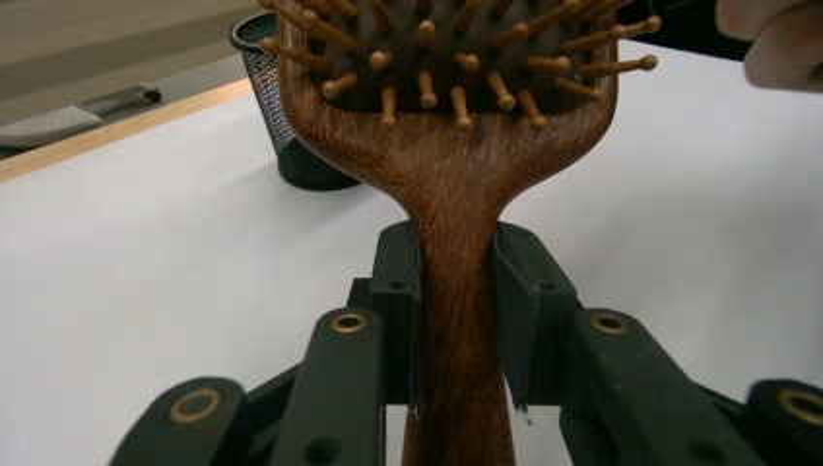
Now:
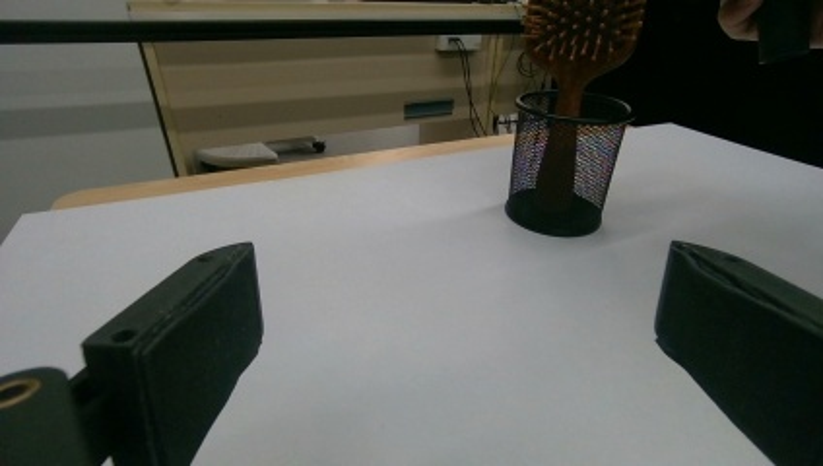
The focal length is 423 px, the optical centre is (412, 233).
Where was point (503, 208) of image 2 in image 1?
[276, 167]
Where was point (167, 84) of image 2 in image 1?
out of view
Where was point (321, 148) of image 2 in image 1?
[156, 97]
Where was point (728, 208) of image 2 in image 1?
hidden
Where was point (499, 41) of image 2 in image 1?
out of view
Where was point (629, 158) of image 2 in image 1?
hidden
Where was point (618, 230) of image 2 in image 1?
hidden
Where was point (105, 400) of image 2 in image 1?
on the gripper
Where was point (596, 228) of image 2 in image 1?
hidden
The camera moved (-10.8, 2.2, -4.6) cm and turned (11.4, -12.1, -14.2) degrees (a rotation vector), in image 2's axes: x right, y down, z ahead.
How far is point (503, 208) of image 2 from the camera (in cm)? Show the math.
In image 1: (276, 167)
Lens distortion: small
Corrected for the turn = (276, 167) rotated by (-11.4, 12.1, 14.2) degrees = (379, 233)
Shift in x = 379 - 503 = -124 px
Pixels from centre = 379 - 412 = -33 px
Depth = (focal length × move right - pixels from centre × move ahead) / shift = (423 × (-10.8) - (-33) × (-4.6)) / (-124) = (-4568.4 - 151.8) / (-124) = -4720.2 / (-124) = 38.1 cm
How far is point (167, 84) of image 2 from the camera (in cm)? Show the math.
In image 1: out of view, so can't triangulate
Depth by eye ≈ 121.7 cm
